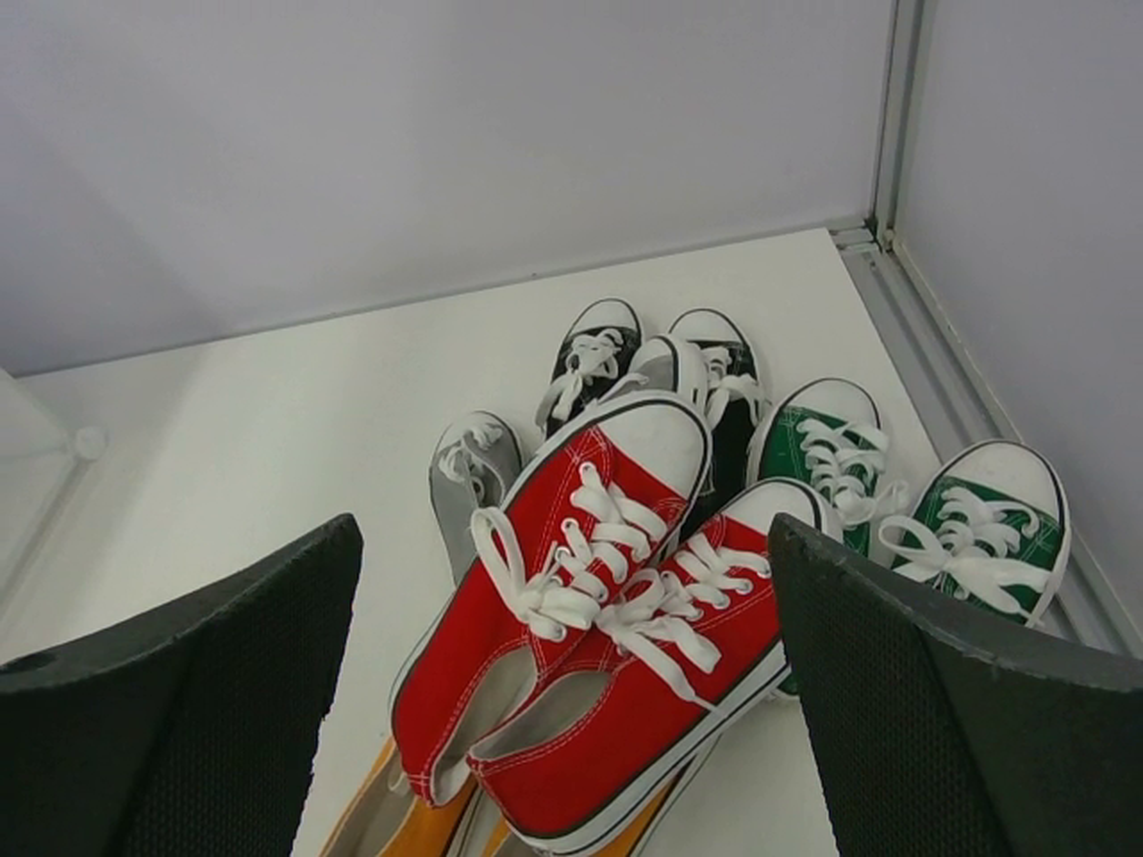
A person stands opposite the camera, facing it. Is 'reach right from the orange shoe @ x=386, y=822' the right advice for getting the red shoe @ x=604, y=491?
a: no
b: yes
a
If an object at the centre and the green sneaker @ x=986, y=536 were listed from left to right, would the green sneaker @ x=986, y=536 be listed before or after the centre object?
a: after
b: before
a
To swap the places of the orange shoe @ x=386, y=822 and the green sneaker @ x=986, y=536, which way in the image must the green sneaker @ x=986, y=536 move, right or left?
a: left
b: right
a
